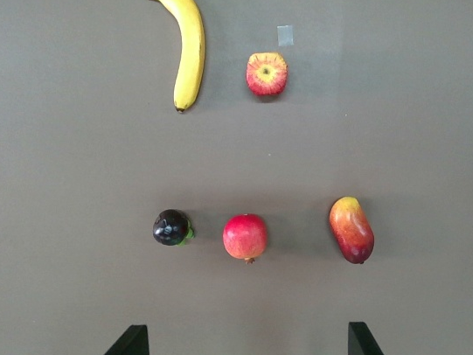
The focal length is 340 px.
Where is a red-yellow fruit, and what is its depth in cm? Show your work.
Location: (351, 230)
Opposite edges: (338, 200), (365, 260)
Size in the image = √((365 - 338)² + (260 - 200)²) = 66 px
Actual size ≈ 11.1 cm
Depth = focal length · actual size / size in the image = 340 · 11.1 / 66 = 57.2 cm
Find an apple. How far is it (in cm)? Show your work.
Location: (266, 70)
Opposite edges: (266, 52), (266, 94)
Size in the image = 94 - 52 = 42 px
Actual size ≈ 6.0 cm
Depth = focal length · actual size / size in the image = 340 · 6.0 / 42 = 48.6 cm
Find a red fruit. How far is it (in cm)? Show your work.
Location: (245, 233)
Opposite edges: (244, 214), (244, 260)
Size in the image = 260 - 214 = 46 px
Actual size ≈ 7.7 cm
Depth = focal length · actual size / size in the image = 340 · 7.7 / 46 = 56.9 cm
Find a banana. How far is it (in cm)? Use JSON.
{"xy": [191, 81], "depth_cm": 53.4}
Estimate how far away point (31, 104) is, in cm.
57.5
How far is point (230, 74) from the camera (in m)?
0.559
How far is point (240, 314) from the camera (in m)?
0.672
